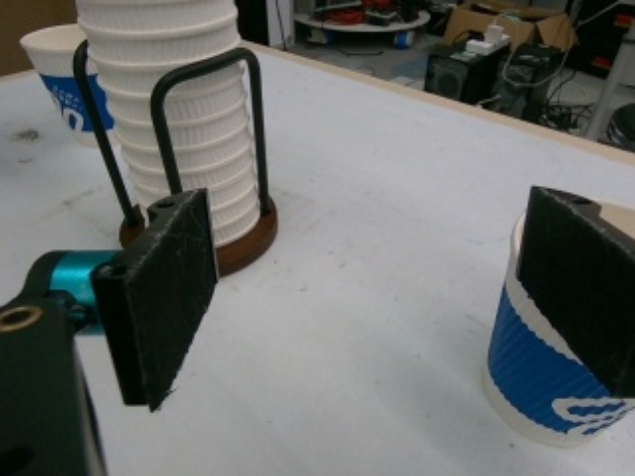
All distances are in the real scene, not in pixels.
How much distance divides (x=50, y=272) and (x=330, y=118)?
1.335 ft

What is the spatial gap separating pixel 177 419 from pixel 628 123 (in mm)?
1122

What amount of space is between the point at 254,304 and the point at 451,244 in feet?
0.459

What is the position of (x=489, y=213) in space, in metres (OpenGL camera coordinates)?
(0.132, 0.019, -0.325)

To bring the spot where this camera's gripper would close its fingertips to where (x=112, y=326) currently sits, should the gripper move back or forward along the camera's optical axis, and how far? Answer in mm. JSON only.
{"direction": "back", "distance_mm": 40}

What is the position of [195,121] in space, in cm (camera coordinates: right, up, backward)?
(-6.3, 6.0, -22.6)

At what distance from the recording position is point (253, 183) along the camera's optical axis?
27.9 cm

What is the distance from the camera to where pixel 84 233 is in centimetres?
31.0

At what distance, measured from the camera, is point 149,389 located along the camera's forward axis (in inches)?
2.97

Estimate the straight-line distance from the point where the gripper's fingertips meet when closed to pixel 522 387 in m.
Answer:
0.112

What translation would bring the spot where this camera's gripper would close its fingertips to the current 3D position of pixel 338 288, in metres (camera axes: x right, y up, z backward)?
(0.000, -0.025, -0.154)

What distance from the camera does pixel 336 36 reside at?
9.660 feet

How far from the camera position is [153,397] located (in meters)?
0.077

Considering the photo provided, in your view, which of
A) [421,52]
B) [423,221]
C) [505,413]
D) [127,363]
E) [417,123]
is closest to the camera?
[127,363]

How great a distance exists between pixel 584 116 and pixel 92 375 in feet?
7.279

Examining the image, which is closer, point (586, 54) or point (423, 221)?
point (423, 221)

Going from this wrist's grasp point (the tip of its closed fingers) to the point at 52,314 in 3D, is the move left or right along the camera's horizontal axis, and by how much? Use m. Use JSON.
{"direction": "left", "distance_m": 0.053}

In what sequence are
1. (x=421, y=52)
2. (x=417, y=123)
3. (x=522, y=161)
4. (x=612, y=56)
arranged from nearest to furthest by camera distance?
(x=522, y=161)
(x=417, y=123)
(x=612, y=56)
(x=421, y=52)

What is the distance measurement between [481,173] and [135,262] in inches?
13.77

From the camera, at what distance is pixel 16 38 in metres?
1.664

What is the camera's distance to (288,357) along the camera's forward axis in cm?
22.7

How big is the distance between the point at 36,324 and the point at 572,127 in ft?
7.071

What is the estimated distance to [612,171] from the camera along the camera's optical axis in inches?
14.64

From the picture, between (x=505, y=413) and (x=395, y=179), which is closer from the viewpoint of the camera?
(x=505, y=413)

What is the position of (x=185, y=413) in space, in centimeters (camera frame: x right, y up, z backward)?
(-6.2, -8.3, -20.5)

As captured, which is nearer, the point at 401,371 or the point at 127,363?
the point at 127,363

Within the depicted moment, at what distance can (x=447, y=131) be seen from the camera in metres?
0.432
